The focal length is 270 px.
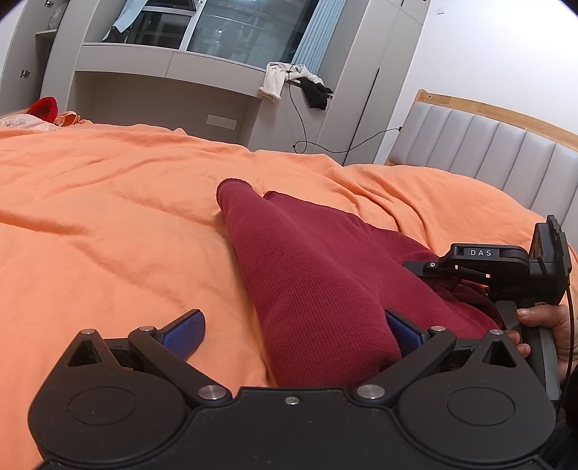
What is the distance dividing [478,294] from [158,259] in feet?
1.001

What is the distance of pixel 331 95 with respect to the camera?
1.691m

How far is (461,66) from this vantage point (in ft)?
4.109

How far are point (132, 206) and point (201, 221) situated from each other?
7.9 centimetres

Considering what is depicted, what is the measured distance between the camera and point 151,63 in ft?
3.964

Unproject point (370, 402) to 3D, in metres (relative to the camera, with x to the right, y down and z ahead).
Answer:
(0.018, 0.037, 0.057)

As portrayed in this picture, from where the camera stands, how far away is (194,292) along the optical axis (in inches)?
6.96

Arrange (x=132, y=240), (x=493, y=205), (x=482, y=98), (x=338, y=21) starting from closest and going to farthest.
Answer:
(x=132, y=240) → (x=493, y=205) → (x=482, y=98) → (x=338, y=21)

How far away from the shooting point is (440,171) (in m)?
0.634

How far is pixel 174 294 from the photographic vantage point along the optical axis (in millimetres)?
167

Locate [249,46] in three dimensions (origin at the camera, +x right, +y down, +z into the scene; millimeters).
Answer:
(-452, -1919, 1985)

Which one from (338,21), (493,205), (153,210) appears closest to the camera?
(153,210)

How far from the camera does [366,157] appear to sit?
2.003 metres

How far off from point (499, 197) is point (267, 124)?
1498 millimetres

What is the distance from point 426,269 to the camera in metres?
0.258

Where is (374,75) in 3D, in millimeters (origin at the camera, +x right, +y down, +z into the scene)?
(589, -1332, 1680)

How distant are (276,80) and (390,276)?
5.558 feet

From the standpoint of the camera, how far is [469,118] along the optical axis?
3.431 ft

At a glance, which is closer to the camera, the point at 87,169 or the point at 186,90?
the point at 87,169

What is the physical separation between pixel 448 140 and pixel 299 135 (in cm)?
100.4

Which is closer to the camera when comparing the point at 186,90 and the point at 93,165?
the point at 93,165

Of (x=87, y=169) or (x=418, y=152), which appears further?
(x=418, y=152)

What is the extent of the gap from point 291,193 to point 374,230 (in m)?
0.169
